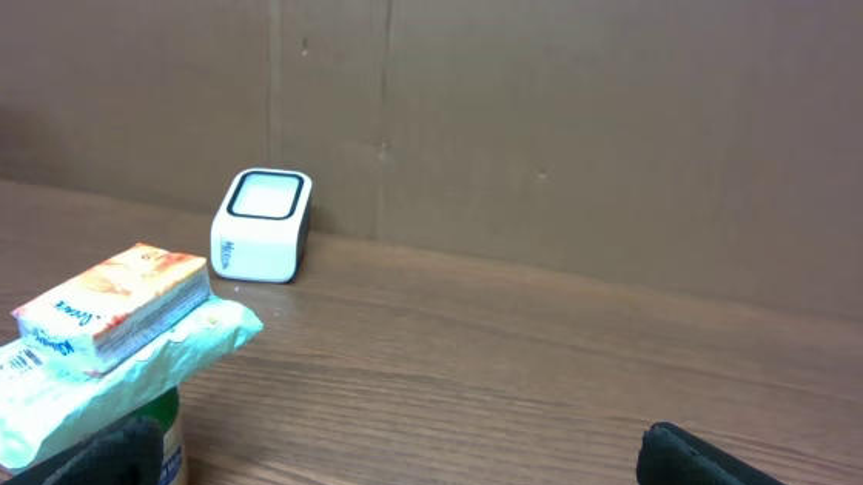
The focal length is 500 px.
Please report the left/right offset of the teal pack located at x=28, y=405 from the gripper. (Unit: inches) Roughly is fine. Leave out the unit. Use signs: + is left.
+6
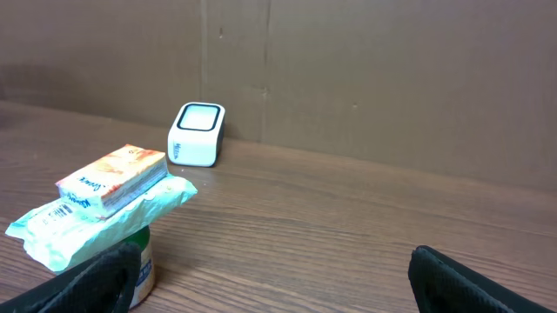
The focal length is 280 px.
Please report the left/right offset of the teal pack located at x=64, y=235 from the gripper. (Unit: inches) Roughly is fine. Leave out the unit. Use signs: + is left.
+6
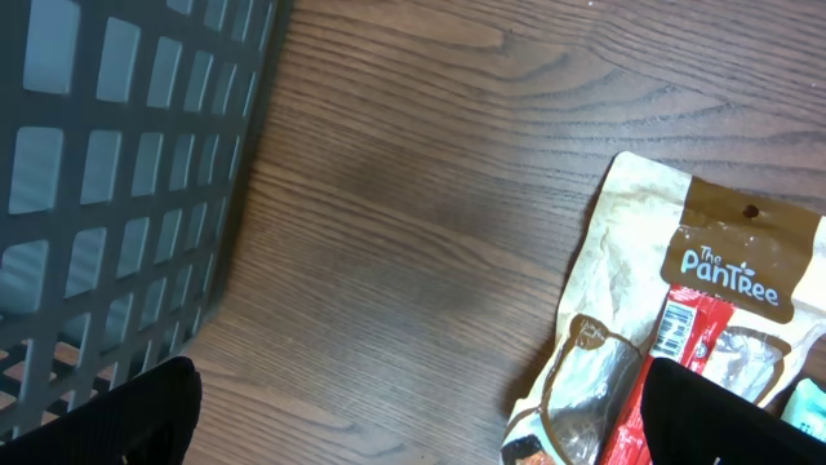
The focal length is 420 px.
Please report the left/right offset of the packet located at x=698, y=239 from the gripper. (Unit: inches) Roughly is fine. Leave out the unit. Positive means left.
-6
